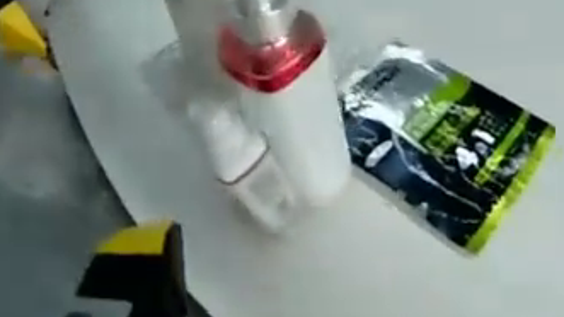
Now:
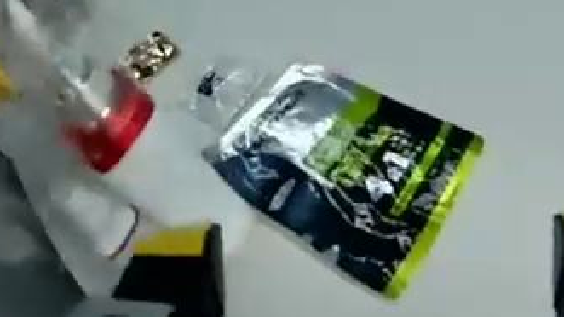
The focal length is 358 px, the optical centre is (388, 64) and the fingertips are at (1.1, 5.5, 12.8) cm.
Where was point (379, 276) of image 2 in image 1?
[461, 234]
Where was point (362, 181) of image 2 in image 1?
[452, 150]
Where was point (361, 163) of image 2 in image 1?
[452, 135]
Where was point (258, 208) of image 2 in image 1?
[355, 163]
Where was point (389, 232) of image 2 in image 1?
[473, 197]
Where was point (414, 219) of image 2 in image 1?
[495, 187]
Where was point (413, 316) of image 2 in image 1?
[487, 273]
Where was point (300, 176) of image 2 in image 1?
[396, 139]
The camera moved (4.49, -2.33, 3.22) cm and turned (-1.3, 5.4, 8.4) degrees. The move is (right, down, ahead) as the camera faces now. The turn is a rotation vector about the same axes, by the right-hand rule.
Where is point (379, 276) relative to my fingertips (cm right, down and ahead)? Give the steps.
Same point in image 1: (461, 234)
Lens distortion: too large to triangulate
Depth by eye ≈ 16.9 cm
Right of the camera ≈ -0.5 cm
Down from the camera ≈ 11.5 cm
From the fingertips = (right, down, depth) − fingertips = (-0.5, 11.5, 16.9) − (1.1, 5.5, 12.8) = (-1.6, 6.0, 4.1) cm
Between the fingers? no
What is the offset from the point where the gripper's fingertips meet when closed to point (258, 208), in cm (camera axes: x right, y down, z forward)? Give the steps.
Same point in image 1: (355, 163)
Lens distortion: too large to triangulate
Depth by eye ≈ 19.8 cm
Right of the camera ≈ -8.1 cm
Down from the camera ≈ 8.9 cm
From the fingertips = (right, down, depth) − fingertips = (-8.1, 8.9, 19.8) − (1.1, 5.5, 12.8) = (-9.2, 3.4, 7.0) cm
Between the fingers? no
